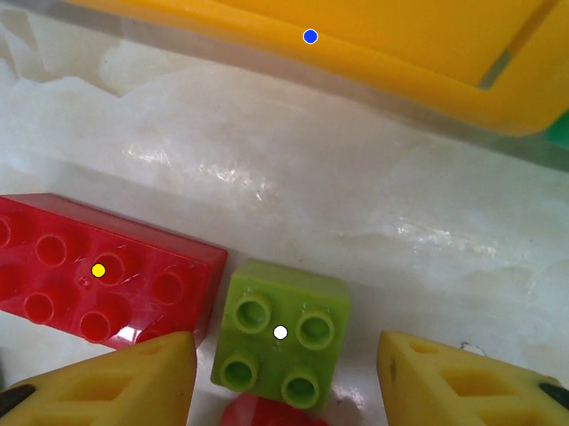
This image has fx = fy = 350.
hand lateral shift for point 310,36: right: 0.2 in
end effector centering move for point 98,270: left: 1.9 in and up: 0.8 in
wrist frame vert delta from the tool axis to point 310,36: up: 2.9 in
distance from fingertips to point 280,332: 0.3 in
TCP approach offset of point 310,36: 0.4 in
